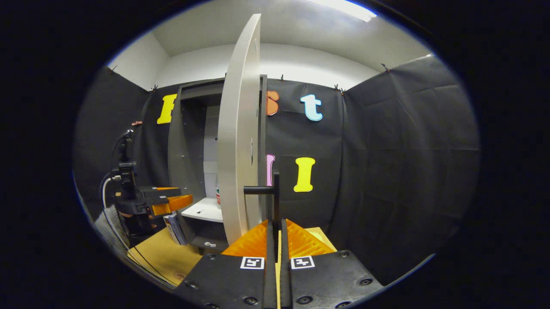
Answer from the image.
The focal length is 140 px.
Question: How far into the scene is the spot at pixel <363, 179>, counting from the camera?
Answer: Approximately 34 inches.

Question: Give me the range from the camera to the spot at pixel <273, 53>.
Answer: Approximately 42 inches.

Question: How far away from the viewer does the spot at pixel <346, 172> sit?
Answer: Approximately 42 inches.

